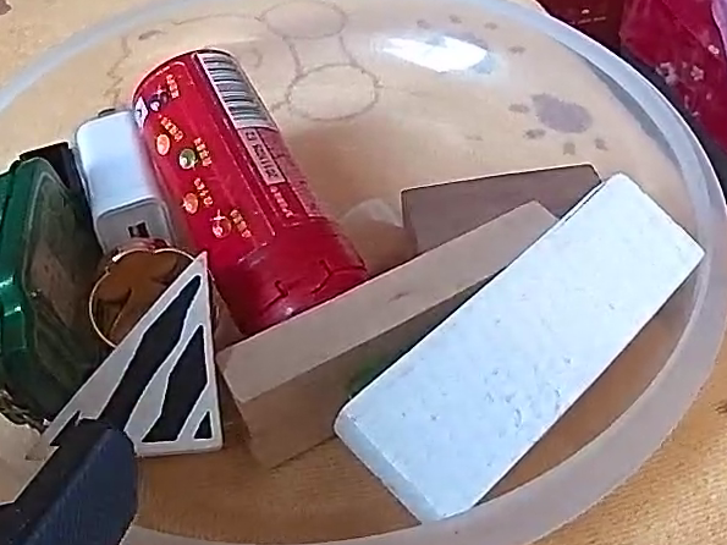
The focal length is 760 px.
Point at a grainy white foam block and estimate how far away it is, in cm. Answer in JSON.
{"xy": [518, 334], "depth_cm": 14.7}
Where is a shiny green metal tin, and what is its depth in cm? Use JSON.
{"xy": [23, 285], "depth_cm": 14.6}
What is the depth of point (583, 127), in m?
0.264
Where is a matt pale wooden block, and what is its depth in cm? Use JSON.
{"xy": [323, 334], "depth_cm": 15.6}
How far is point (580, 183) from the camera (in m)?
0.216
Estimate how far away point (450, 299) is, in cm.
16.5
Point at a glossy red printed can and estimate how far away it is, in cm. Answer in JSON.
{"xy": [235, 187], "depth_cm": 17.7}
